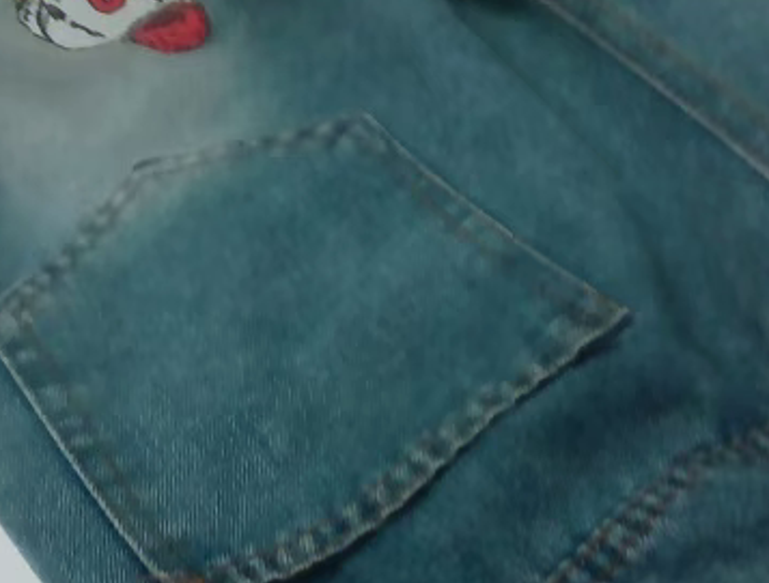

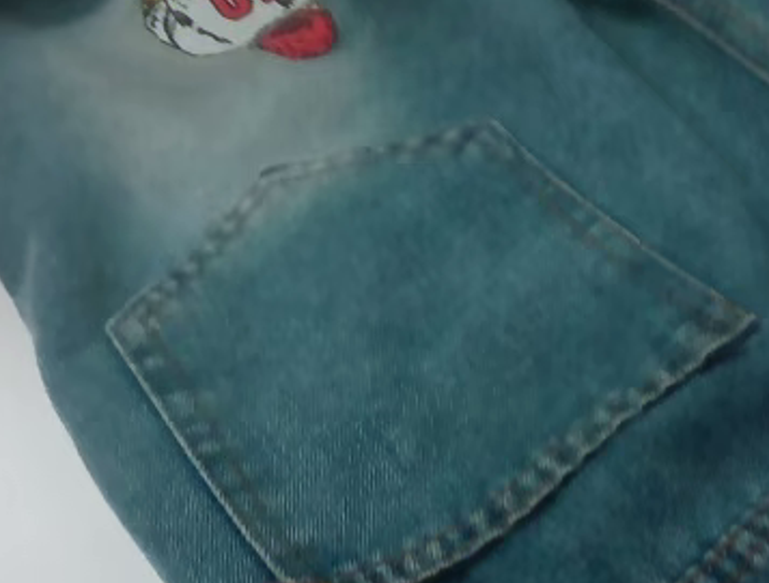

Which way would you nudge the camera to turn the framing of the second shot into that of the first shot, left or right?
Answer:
right
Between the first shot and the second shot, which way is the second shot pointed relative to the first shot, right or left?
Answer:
left
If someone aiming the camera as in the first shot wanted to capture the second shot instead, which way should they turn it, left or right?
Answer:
left
